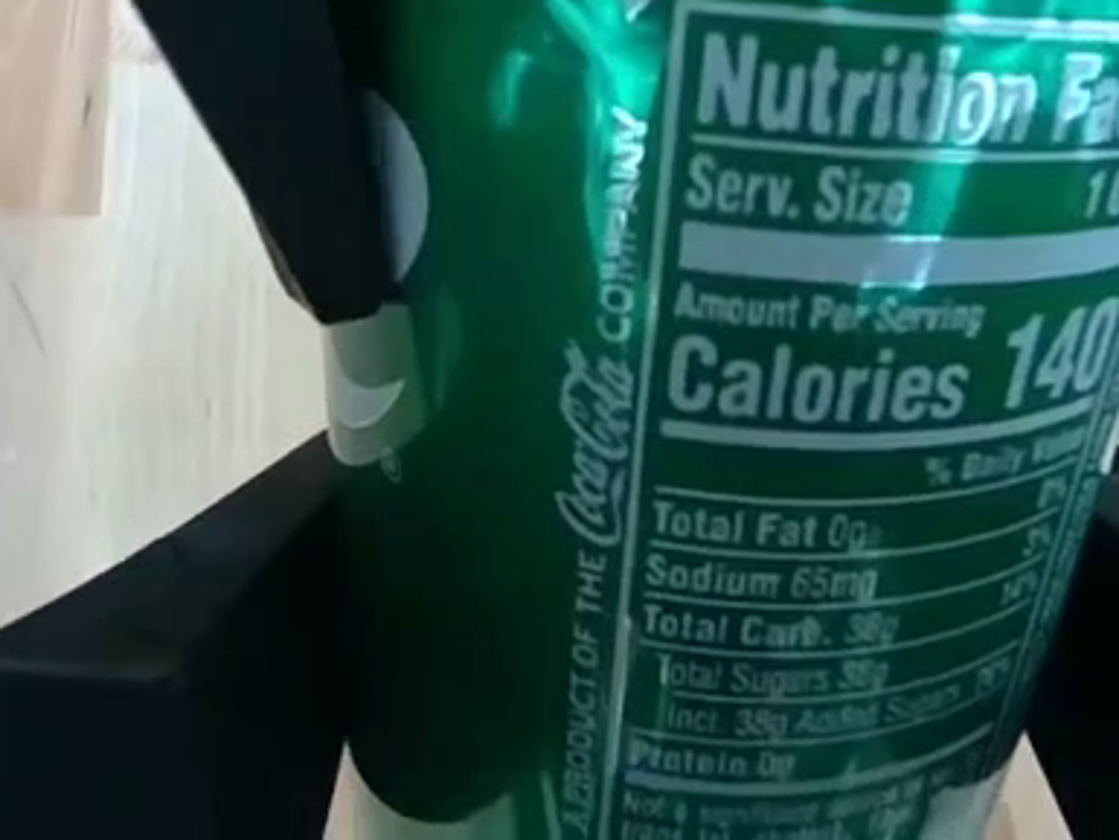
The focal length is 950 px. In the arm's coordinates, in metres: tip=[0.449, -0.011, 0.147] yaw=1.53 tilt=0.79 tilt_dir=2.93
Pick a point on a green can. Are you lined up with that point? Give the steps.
Green can: at (792, 45)
Spot straight below the gripper: (699, 470)
Gap right in the picture: about -0.011 m, after correcting for the viewing angle (in raw pixels, the point is right of the landing spot)
Gap up in the picture: about 0.007 m
Picture right, in the arm's axes = (cos(yaw), sin(yaw)) = (cos(1.53), sin(1.53)) = (0.041, 0.999)
Picture up, in the arm's axes = (-sin(yaw), cos(yaw)) = (-0.999, 0.041)
Move = gap right * picture right + gap up * picture up = -0.011 * (0.041, 0.999) + 0.007 * (-0.999, 0.041) = (-0.007, -0.011) m
New position = tip + move = (0.449, -0.011) + (-0.007, -0.011) = (0.442, -0.022) m
Length of the move = sqrt((-0.007)^2 + (-0.011)^2) = 0.013 m
Lined up (within 0.02 m)? 0.013 < 0.02, so yes
